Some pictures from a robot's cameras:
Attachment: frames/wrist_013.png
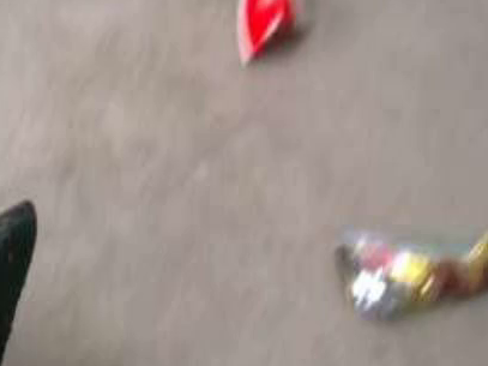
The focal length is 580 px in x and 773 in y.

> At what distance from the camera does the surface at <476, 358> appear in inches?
19.3 inches
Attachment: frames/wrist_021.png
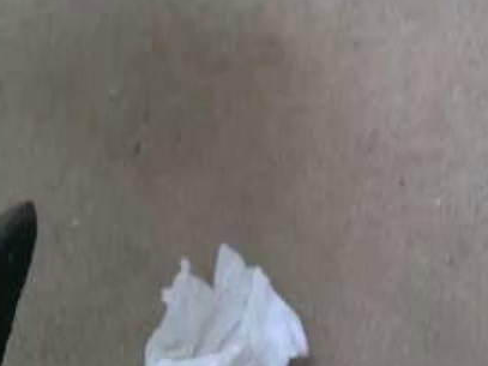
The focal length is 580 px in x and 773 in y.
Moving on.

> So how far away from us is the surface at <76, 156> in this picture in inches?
11.4 inches
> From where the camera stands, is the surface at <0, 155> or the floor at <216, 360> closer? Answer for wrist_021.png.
the floor at <216, 360>
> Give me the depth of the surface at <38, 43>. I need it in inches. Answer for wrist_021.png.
12.5 inches
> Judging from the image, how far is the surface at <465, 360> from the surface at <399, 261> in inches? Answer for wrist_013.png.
3.5 inches
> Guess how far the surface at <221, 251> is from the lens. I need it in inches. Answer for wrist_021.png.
10.5 inches
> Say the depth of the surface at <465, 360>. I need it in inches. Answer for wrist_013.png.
19.3 inches
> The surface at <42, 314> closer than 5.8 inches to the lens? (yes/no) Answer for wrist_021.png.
no
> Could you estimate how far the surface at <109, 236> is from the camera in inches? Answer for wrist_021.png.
10.8 inches
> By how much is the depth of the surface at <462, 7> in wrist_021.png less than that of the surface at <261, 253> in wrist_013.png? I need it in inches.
9.8 inches
